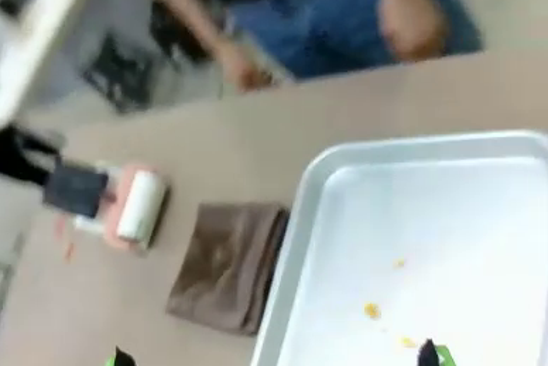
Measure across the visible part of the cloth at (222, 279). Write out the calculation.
True span ≈ 15.7 cm
Opposite edges: (210, 327), (242, 205)
Span in the image = √((242 − 210)² + (327 − 205)²) = 126 px
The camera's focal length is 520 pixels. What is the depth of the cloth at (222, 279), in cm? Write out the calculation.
Distance from the camera = focal length × true span / span in the image = 520 × 15.7 / 126 = 64.8 cm
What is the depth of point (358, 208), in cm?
55.6
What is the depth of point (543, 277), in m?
0.397
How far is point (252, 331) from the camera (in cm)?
56.6
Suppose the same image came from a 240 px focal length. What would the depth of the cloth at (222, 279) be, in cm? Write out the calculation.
Distance from the camera = focal length × true span / span in the image = 240 × 15.7 / 126 = 29.9 cm
